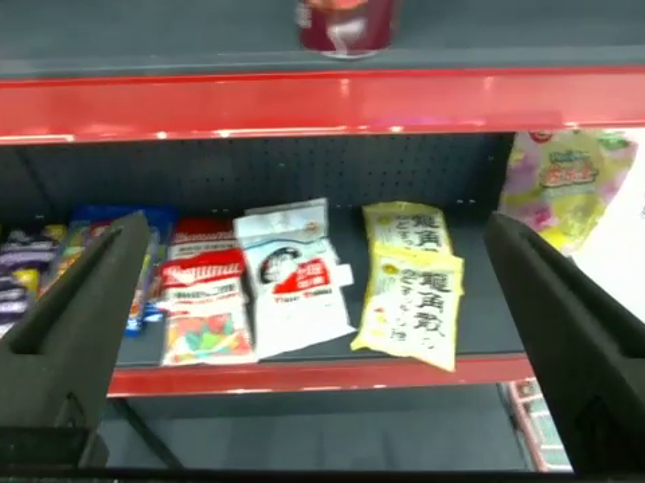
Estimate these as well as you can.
| depth at the spot at pixel (182, 370) | 57.8 cm |
| camera depth of the spot at pixel (344, 271) | 66.5 cm |
| less depth (the spot at pixel (190, 264) vs the spot at pixel (43, 105)) | the spot at pixel (43, 105) |
| straight-line distance the spot at pixel (182, 370) to the spot at pixel (43, 105) | 40.3 cm |
| the spot at pixel (165, 242) observed depth | 69.8 cm |
